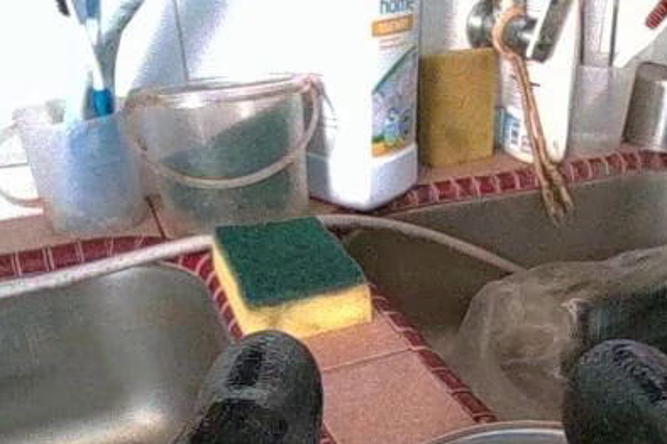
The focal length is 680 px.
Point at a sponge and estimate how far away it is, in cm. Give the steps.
Location: (286, 275)
Endpoints: (222, 285), (360, 271)
Size in pixels = sqrt((360 - 222)^2 + (285 - 271)^2) = 139 px
Physical size ≈ 7.7 cm
Distance = focal length * physical size / size in pixels = 680 * 7.7 / 139 = 37.7 cm
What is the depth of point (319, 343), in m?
0.356
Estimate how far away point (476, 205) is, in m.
0.560
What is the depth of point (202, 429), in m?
0.072
